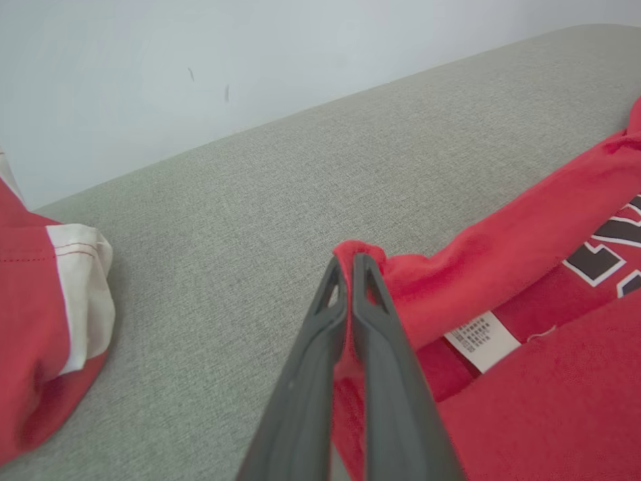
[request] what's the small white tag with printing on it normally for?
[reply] it usually gives information about the item it's attached to, like care instructions.
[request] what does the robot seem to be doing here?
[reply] gripping and handling red fabric
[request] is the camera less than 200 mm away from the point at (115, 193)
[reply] no
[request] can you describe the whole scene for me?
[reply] a dark two-fingered gripper is pinching the edge of some red fabric on a grey textured surface. the cloth on the right has a white tag and a bit of black and white lettering or pattern, and there's more red fabric with a white band on the left. a pale wall runs along the back.
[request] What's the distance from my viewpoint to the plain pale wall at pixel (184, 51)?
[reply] 405 mm
